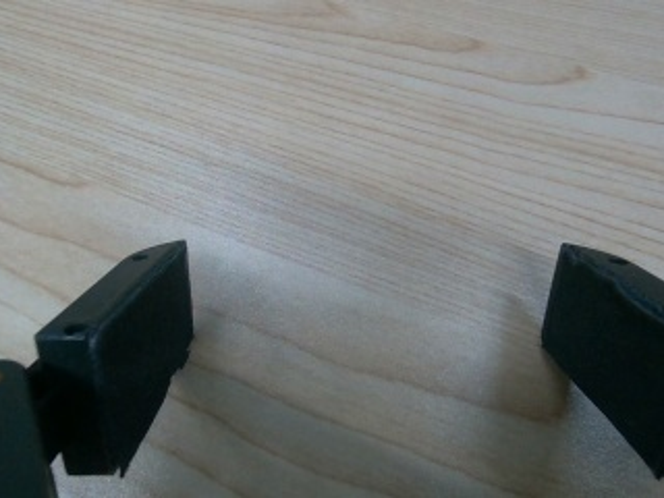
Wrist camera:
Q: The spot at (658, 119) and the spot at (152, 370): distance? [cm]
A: 14.9 centimetres
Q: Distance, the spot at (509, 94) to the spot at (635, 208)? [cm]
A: 4.8 centimetres
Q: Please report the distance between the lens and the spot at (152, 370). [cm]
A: 7.4 centimetres
